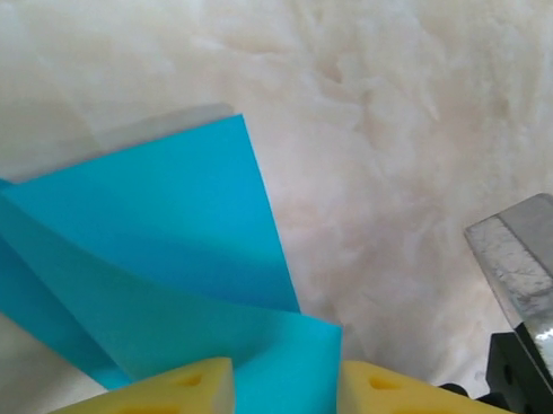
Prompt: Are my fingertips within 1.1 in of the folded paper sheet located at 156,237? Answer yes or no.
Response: No

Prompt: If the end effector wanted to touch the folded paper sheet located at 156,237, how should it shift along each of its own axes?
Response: Left: 1.3 in / up: 0.8 in / forward: 1.0 in

